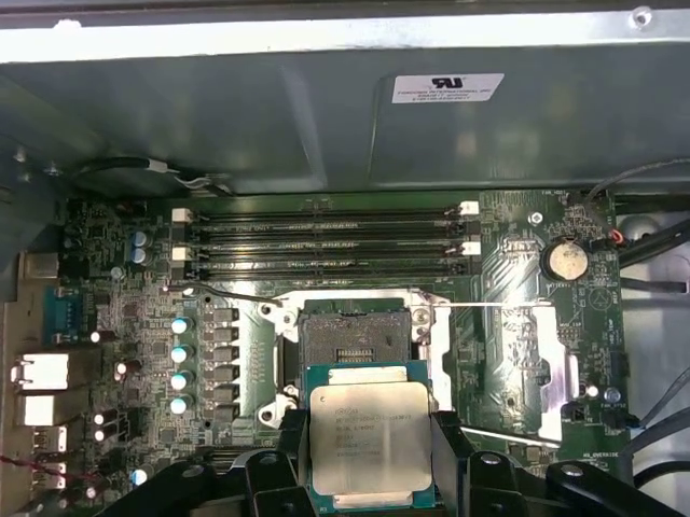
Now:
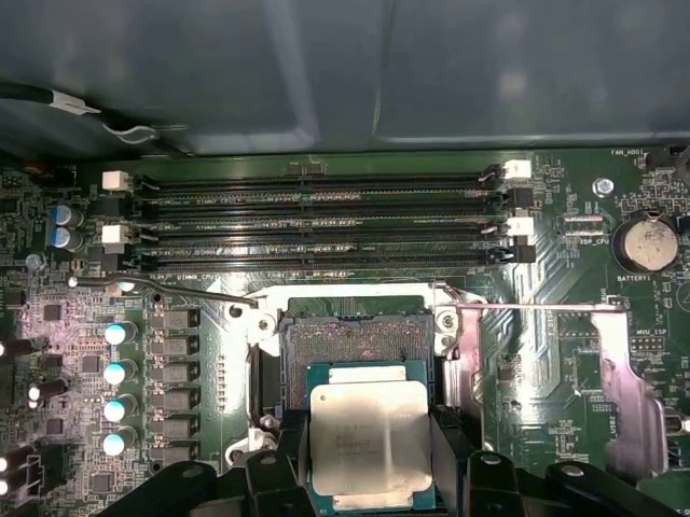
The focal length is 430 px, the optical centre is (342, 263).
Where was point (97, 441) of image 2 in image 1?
[164, 404]
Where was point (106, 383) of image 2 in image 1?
[170, 362]
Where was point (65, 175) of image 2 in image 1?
[139, 209]
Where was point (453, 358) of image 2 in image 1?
[426, 343]
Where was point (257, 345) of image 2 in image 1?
[281, 334]
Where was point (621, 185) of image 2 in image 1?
[548, 217]
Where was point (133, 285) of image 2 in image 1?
[192, 291]
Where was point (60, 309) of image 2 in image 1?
[136, 308]
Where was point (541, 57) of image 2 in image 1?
[473, 144]
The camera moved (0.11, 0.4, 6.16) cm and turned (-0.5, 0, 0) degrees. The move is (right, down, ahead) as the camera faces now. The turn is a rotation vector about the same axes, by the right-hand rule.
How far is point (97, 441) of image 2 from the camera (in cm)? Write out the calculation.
Match in image 1: (164, 404)
Lens distortion: small
Without the rotation = (164, 404) rotated by (0.5, 0, 0) degrees = (165, 400)
Disparity in x = 165 - 97 = 68 px
Pixels from centre = 165 - 342 = -177 px
Depth = (focal length * move right - pixels from centre * move ahead) / disparity = (430 * 0.11 - (-177) * 6.16) / 68 = (47.3 - (-1090.32)) / 68 = 1137.62 / 68 = 16.7 cm
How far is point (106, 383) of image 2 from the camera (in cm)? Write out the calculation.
Match in image 1: (170, 362)
Lens distortion: small
Without the rotation = (170, 362) rotated by (0.5, 0, 0) degrees = (170, 358)
Disparity in x = 170 - 106 = 64 px
Pixels from centre = 170 - 342 = -172 px
Depth = (focal length * move right - pixels from centre * move ahead) / disparity = (430 * 0.11 - (-172) * 6.16) / 64 = (47.3 - (-1059.52)) / 64 = 1106.82 / 64 = 17.3 cm
